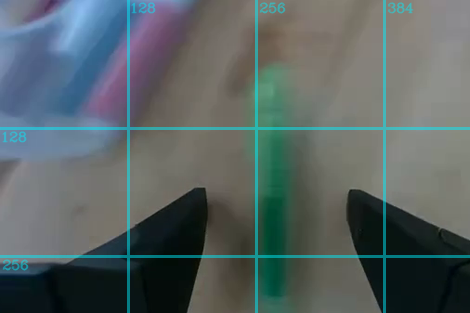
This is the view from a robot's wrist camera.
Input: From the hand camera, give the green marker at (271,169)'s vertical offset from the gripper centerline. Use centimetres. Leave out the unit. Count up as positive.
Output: 1.2
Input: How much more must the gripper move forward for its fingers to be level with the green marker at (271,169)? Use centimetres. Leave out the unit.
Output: 0.6
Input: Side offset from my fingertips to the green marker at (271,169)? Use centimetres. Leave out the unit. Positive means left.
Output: 0.4
